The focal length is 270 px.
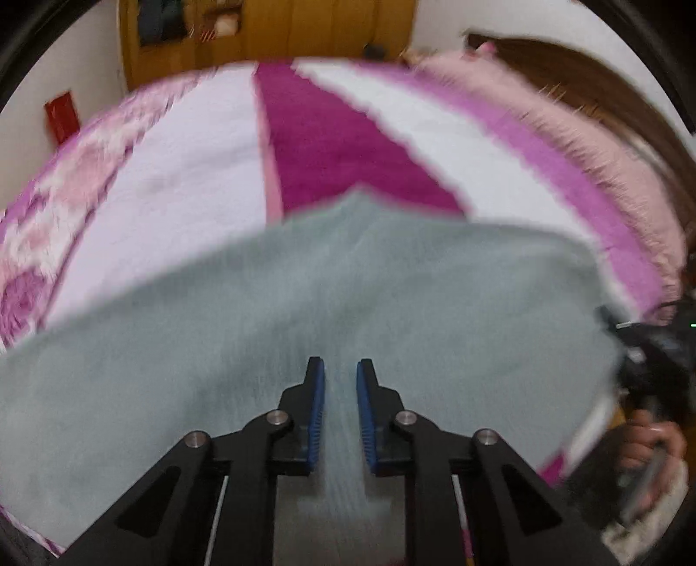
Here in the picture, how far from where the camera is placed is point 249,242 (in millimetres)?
166

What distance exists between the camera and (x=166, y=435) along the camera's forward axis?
9.7 centimetres

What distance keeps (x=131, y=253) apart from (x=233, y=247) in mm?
94

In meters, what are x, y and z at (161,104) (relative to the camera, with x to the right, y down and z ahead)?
(-0.443, -0.487, 0.429)

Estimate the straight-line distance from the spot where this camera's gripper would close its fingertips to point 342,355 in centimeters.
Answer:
0.7

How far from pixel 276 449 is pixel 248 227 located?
16.1 centimetres

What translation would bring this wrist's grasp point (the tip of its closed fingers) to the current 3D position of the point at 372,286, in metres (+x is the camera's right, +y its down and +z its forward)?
(0.021, -0.041, 0.025)

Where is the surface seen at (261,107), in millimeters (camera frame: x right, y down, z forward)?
(-132, -334, 370)

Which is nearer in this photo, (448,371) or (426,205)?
(448,371)

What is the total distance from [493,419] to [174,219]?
10.43 inches

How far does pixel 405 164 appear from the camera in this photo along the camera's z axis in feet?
0.89

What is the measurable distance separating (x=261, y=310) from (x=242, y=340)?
0.066ft

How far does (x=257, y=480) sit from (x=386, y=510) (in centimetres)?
7.3

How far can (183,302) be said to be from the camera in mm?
139

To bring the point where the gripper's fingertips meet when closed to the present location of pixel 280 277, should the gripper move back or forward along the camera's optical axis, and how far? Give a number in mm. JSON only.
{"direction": "forward", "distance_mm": 24}

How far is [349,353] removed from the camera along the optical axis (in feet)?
0.43

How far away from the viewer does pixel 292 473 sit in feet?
0.21

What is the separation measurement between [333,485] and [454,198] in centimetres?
26.4

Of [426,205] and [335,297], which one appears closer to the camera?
[335,297]

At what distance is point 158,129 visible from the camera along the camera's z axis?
0.31m

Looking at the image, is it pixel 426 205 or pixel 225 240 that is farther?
pixel 426 205

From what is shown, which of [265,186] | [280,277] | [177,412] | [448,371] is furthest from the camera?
[265,186]

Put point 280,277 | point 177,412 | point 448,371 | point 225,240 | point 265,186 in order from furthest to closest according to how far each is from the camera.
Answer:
point 265,186
point 225,240
point 280,277
point 448,371
point 177,412

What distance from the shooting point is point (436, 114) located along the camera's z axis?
451 millimetres

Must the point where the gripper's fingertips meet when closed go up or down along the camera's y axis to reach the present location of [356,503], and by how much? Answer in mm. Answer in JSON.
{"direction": "down", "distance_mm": 54}

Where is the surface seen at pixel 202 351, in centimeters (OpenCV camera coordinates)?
(-6.9, 2.8, 12.4)

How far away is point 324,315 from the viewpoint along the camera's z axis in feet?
0.47
